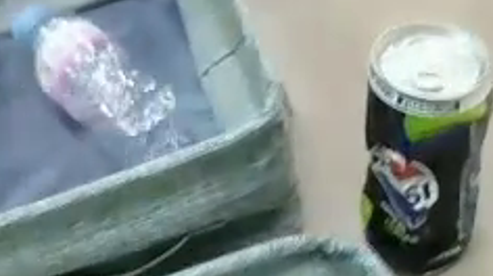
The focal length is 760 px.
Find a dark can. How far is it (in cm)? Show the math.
Position in the image: (425, 149)
Edge pixels: (366, 146), (480, 156)
Apparent size = √((480 - 366)² + (156 - 146)²) = 114 px
Real size ≈ 5.4 cm
Depth = focal length × real size / apparent size = 760 × 5.4 / 114 = 36.0 cm
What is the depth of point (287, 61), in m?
0.52
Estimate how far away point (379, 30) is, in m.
0.54
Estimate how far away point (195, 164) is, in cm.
35.2
